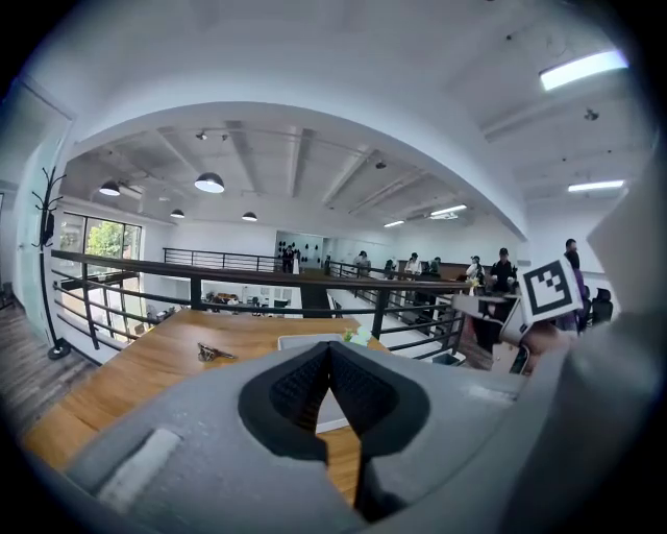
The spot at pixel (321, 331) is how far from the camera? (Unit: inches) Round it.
roughly 31 inches
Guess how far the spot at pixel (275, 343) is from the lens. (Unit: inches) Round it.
roughly 23 inches
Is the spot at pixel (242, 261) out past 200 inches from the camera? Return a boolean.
true
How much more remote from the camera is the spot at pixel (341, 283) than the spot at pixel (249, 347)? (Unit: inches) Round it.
roughly 22 inches
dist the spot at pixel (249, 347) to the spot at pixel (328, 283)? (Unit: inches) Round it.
roughly 25 inches
